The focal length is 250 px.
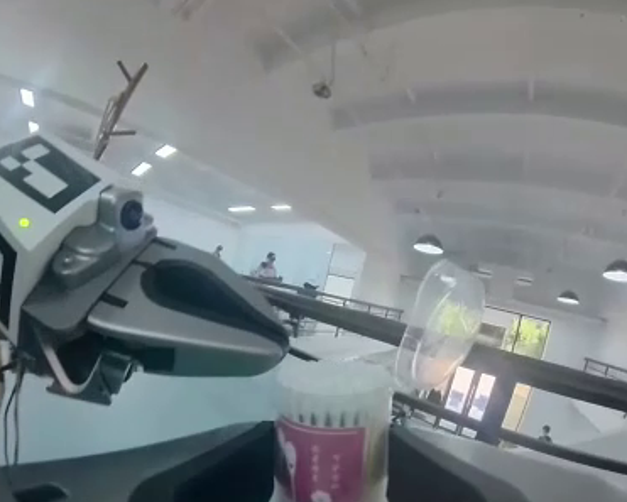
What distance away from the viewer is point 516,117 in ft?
8.918

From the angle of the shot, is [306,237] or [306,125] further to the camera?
[306,237]

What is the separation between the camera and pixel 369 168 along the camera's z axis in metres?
5.278

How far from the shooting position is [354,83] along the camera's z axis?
3.361m

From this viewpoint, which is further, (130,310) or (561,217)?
(561,217)

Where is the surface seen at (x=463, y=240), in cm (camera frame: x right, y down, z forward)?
(367.3, -35.7, 572.5)

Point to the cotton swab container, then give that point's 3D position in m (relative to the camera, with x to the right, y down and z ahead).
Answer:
(333,457), at (0.006, 0.070, 0.070)

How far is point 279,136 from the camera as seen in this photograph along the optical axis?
3842 millimetres

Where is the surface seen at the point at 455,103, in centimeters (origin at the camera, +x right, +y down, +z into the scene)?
(186.5, -209.1, 305.8)

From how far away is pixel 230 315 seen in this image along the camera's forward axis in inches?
6.35

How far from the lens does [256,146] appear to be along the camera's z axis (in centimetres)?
367.1

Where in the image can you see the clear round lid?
[443,327]

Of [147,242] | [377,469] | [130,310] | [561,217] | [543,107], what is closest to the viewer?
[377,469]

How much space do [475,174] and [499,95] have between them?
5.721 feet

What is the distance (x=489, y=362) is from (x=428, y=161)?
15.307 ft

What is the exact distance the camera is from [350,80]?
3315mm

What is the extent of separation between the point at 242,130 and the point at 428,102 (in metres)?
2.600

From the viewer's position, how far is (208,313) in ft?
0.439

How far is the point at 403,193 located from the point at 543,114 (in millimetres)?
3232
